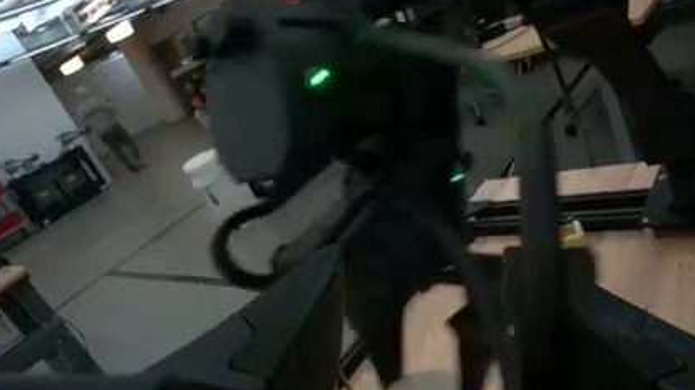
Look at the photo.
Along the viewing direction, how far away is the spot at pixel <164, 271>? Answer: 4064 mm
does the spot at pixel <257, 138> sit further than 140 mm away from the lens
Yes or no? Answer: yes
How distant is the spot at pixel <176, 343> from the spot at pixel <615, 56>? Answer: 2886 mm
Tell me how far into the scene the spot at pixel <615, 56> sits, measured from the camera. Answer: 493 mm
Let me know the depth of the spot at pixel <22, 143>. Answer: 5374 mm
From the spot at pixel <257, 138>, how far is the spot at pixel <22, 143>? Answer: 6026 mm
